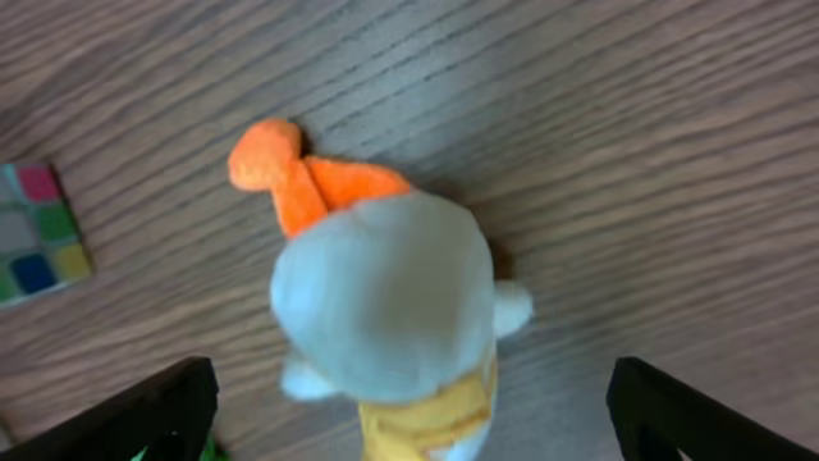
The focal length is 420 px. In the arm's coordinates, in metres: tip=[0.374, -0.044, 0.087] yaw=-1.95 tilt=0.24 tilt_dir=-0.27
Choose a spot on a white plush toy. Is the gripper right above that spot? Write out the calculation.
White plush toy: pixel (397, 311)
Going straight down, the gripper lands at: (408, 329)
Error right in the picture ≈ -0.003 m
Error up in the picture ≈ 0.005 m
Picture right, in the arm's axes = (cos(yaw), sin(yaw)) = (cos(-1.95), sin(-1.95)) = (-0.370, -0.929)
Picture up, in the arm's axes = (-sin(yaw), cos(yaw)) = (0.929, -0.370)
Move = error right × picture right + error up × picture up = -0.003 × (-0.370, -0.929) + 0.005 × (0.929, -0.370) = (0.006, 0.001) m
Goal = tip + move = (0.374, -0.044) + (0.006, 0.001) = (0.380, -0.043) m
Distance to move = √(0.006² + 0.001²) = 0.006 m
Lined up (within 0.02 m)? 0.006 < 0.02, so yes
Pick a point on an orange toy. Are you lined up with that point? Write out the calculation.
Orange toy: pixel (314, 185)
Going straight down, the gripper lands at: (408, 329)
Error right in the picture ≈ -0.040 m
Error up in the picture ≈ 0.038 m
Picture right, in the arm's axes = (cos(yaw), sin(yaw)) = (cos(-1.95), sin(-1.95)) = (-0.370, -0.929)
Picture up, in the arm's axes = (-sin(yaw), cos(yaw)) = (0.929, -0.370)
Move = error right × picture right + error up × picture up = -0.040 × (-0.370, -0.929) + 0.038 × (0.929, -0.370) = (0.050, 0.023) m
Goal = tip + move = (0.374, -0.044) + (0.050, 0.023) = (0.424, -0.021) m
Distance to move = √(0.050² + 0.023²) = 0.055 m
Lined up (within 0.02 m)? 0.055 ≥ 0.02, so no
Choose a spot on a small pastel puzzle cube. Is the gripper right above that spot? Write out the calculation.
Small pastel puzzle cube: pixel (44, 261)
Going straight down, the gripper lands at: (408, 329)
Error right in the picture ≈ -0.157 m
Error up in the picture ≈ 0.004 m
Picture right, in the arm's axes = (cos(yaw), sin(yaw)) = (cos(-1.95), sin(-1.95)) = (-0.370, -0.929)
Picture up, in the arm's axes = (-sin(yaw), cos(yaw)) = (0.929, -0.370)
Move = error right × picture right + error up × picture up = -0.157 × (-0.370, -0.929) + 0.004 × (0.929, -0.370) = (0.062, 0.144) m
Goal = tip + move = (0.374, -0.044) + (0.062, 0.144) = (0.436, 0.100) m
Distance to move = √(0.062² + 0.144²) = 0.157 m
Lined up (within 0.02 m)? 0.157 ≥ 0.02, so no
